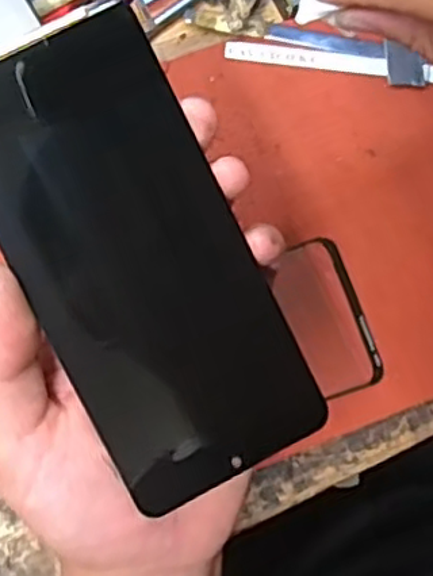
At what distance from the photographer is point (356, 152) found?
0.392 m

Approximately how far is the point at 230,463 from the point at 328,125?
7.67 inches

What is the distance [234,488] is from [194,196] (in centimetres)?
11.0

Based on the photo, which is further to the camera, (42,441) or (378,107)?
(378,107)

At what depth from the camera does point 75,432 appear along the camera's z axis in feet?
0.851

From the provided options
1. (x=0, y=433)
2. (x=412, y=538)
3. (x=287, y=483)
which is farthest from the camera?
(x=412, y=538)

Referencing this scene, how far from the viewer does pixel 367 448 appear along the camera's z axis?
0.380 m

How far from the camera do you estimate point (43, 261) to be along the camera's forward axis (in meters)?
0.244

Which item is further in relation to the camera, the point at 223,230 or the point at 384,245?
the point at 384,245

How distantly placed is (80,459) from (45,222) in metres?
0.077

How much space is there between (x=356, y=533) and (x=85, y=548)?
0.873ft

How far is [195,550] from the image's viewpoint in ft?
0.955

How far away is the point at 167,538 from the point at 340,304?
0.483ft

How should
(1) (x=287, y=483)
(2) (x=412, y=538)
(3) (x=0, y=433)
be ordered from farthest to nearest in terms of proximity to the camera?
(2) (x=412, y=538) → (1) (x=287, y=483) → (3) (x=0, y=433)

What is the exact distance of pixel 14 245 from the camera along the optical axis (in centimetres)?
24.2

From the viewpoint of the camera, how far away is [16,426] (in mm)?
252

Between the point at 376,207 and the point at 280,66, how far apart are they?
0.290 feet

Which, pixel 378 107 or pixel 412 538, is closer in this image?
pixel 378 107

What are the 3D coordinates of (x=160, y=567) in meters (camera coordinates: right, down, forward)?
(-0.020, 0.094, 0.286)

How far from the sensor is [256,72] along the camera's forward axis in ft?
1.298

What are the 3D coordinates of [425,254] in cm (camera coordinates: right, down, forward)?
(10.1, -1.7, 38.6)

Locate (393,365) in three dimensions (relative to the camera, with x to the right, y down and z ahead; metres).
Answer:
(0.082, 0.034, 0.380)

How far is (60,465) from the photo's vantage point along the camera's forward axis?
0.843ft
